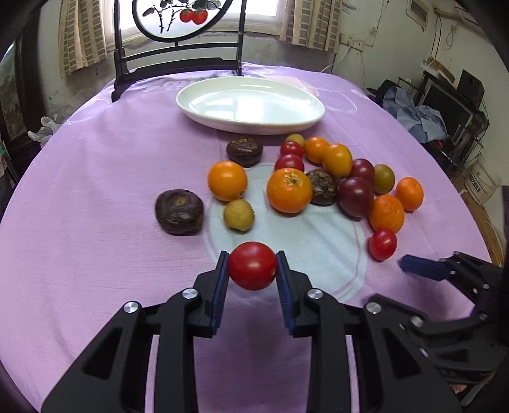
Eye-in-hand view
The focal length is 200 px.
(1) I'm about to grab the red tomato seen at (252,266). How wide is it, in millimetres?
Solution: 29 mm
(2) Depth comparison between the red tomato seen at (252,266) and the dark wooden screen stand seen at (178,64): which is farther?
Solution: The dark wooden screen stand
(3) Tell me the distance between the camera and the empty white oval plate seen at (251,105). [millimetres]
Solution: 325 mm
